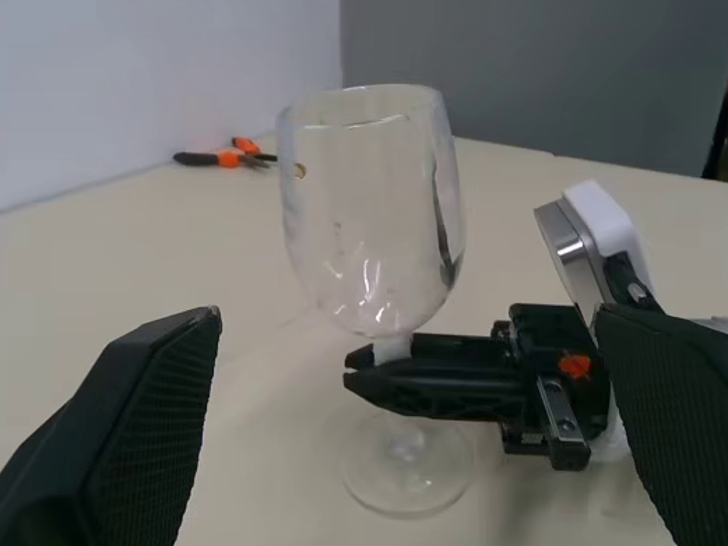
Distance of the point at x=162, y=419 from camera < 100 millimeters? Answer in JSON.
Answer:
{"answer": true}
Tell me the distance from the viewpoint to the point at x=723, y=531. Use mm. Answer in JSON.
Answer:
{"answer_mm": 68}
Judging from the image, how far is the point at x=206, y=335 from the point at x=554, y=418 in mm? Answer in JSON.
Answer:
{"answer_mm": 146}
Please estimate how far the point at x=721, y=402 lies from the point at x=393, y=434. Use mm. Answer in JSON.
Answer:
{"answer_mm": 236}
Do you think the point at x=721, y=402 or the point at x=558, y=390 is closer to the camera? Answer in JSON.
Answer:
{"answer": "point at x=721, y=402"}
